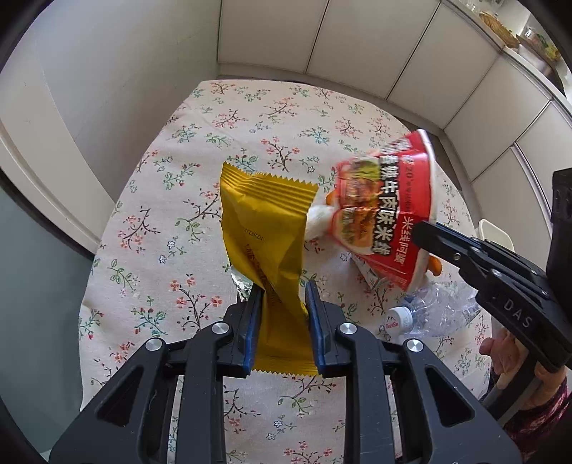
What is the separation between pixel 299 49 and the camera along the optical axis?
66.5cm

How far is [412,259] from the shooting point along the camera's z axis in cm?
15.7

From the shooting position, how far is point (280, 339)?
11.1 centimetres

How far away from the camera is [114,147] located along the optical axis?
0.322 metres

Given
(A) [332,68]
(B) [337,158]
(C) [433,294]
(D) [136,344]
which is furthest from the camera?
(A) [332,68]

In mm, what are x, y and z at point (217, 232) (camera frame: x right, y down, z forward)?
(-74, -1, 232)

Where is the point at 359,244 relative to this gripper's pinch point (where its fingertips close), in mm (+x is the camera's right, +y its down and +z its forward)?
(62, -26, 47)

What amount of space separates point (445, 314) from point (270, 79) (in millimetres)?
1069

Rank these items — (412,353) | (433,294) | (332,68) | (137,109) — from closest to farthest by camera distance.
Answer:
(412,353), (433,294), (137,109), (332,68)

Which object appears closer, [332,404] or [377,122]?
[332,404]

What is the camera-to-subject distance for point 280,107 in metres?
0.333

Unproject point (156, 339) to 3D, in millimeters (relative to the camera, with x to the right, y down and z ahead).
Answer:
(-49, 40, 67)

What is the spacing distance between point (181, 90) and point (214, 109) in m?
0.391

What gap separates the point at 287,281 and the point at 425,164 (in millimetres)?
136

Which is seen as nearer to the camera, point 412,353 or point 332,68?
point 412,353

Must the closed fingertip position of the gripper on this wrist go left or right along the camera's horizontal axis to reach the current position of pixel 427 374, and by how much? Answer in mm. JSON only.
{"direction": "right", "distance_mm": 49}

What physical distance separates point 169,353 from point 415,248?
17.3 centimetres

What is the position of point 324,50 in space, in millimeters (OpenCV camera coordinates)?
(158, -750, 657)

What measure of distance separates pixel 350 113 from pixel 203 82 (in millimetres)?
308

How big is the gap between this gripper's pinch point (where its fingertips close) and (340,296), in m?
0.120

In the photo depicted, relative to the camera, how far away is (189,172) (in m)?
0.257

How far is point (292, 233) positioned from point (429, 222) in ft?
0.366

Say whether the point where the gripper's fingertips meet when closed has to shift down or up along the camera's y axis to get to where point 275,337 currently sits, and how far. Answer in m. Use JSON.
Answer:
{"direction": "down", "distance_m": 0.022}

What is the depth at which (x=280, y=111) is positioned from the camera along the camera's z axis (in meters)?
0.327

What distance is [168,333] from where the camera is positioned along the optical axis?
0.585ft

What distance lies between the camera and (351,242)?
183mm

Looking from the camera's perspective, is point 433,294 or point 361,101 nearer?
point 433,294
